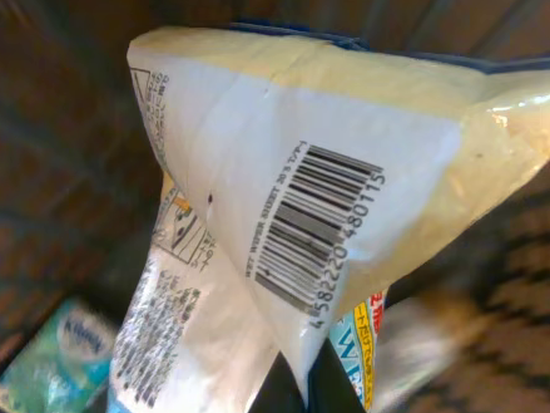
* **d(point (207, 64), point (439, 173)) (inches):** 2.6
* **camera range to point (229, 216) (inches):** 3.5
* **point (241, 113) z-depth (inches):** 3.6
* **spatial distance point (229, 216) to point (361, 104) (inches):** 1.4
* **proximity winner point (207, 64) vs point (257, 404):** point (257, 404)
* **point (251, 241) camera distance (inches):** 3.2
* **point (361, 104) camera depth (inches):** 2.9
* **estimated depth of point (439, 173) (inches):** 2.5
